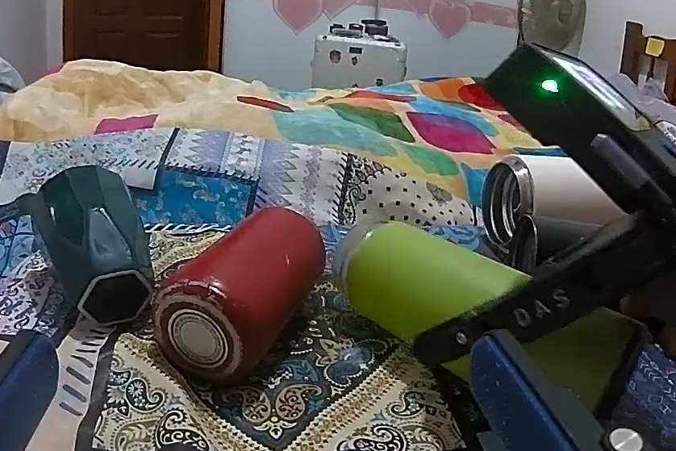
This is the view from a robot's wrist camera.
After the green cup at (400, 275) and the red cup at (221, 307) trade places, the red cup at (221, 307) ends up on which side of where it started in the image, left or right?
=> right
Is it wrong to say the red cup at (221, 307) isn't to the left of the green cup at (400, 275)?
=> yes
